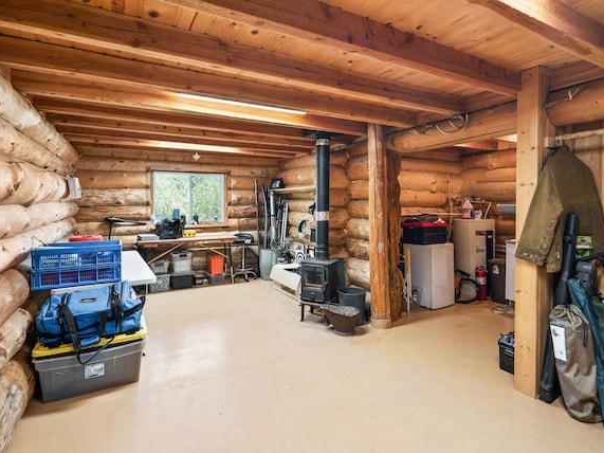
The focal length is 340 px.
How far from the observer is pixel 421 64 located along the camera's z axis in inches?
88.9

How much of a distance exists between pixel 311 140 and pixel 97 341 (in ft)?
12.7

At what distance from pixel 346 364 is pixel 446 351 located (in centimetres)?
112

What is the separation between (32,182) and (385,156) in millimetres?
3766

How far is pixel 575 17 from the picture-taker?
6.19 feet

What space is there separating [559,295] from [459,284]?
2921mm

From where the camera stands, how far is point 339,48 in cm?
200

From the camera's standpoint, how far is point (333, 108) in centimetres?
344

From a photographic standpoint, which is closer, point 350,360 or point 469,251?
point 350,360

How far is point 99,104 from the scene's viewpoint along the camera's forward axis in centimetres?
359

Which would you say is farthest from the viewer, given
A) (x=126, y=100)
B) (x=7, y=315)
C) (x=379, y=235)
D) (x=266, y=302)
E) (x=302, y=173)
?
(x=302, y=173)

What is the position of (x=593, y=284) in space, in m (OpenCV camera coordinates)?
(2.22, 0.44, 2.57)

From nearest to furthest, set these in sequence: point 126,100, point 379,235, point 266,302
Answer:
point 126,100 → point 379,235 → point 266,302

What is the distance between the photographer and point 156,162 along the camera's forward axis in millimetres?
6507

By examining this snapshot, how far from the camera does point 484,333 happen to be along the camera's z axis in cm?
400

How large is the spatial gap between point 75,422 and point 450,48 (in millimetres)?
3766

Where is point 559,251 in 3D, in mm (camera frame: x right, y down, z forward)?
(1967, 191, 2578)

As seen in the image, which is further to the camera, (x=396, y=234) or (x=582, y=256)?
(x=396, y=234)

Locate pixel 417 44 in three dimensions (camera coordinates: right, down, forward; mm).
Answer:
(763, -1202, 2230)

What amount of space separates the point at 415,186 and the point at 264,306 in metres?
3.39

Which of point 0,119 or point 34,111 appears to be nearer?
point 0,119

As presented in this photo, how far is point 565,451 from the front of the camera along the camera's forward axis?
6.85 feet

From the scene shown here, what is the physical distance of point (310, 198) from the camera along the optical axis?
643cm
